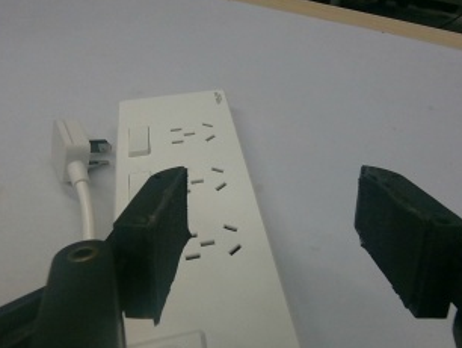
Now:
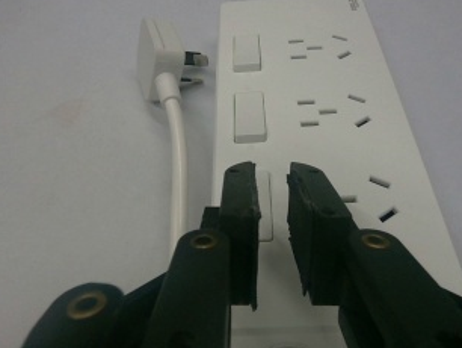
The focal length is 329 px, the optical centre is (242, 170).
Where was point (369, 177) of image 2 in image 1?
[223, 225]
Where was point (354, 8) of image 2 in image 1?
[218, 101]
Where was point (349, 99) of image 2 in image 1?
[212, 170]
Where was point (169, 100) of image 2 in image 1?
[79, 182]
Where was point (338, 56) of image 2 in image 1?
[206, 139]
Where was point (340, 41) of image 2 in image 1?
[208, 128]
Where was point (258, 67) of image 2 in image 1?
[147, 152]
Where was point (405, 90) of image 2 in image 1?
[261, 156]
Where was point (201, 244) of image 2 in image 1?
on the gripper
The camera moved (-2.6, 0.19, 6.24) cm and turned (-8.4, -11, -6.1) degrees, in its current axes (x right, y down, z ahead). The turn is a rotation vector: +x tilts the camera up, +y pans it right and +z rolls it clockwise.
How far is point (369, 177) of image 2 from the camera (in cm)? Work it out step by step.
In image 1: (223, 225)
Lens distortion: small
Without the rotation = (223, 225) rotated by (8.4, 11, 6.1) degrees = (283, 177)
Shift in x = 283 - 369 = -86 px
Pixels from centre = 283 - 242 = 41 px
Depth = (focal length * move right - pixels from centre * move ahead) / shift = (329 * (-2.6) - 41 * 6.24) / (-86) = (-855.4 - 255.84) / (-86) = -1111.24 / (-86) = 12.9 cm
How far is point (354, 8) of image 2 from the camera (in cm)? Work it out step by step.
In image 1: (218, 101)
Lens distortion: small
Without the rotation = (218, 101) rotated by (8.4, 11, 6.1) degrees = (292, 49)
Shift in x = 292 - 354 = -62 px
Pixels from centre = 292 - 242 = 50 px
Depth = (focal length * move right - pixels from centre * move ahead) / shift = (329 * (-2.6) - 50 * 6.24) / (-62) = (-855.4 - 312) / (-62) = -1167.4 / (-62) = 18.8 cm
